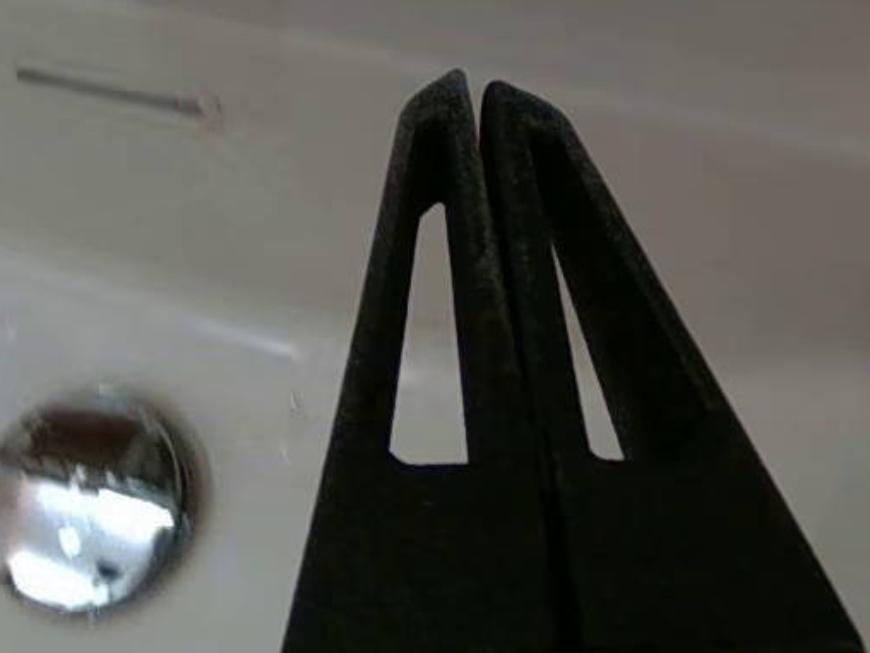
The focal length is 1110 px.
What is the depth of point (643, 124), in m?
0.250
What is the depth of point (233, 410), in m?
0.350
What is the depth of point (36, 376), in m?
0.364
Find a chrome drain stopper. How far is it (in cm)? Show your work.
Location: (88, 503)
Edges: (41, 407), (132, 601)
Size in the image = sqrt((132 - 41)^2 + (601 - 407)^2) = 214 px
True size: about 6.7 cm
Distance from the camera = focal length * true size / size in the image = 1110 * 6.7 / 214 = 34.8 cm
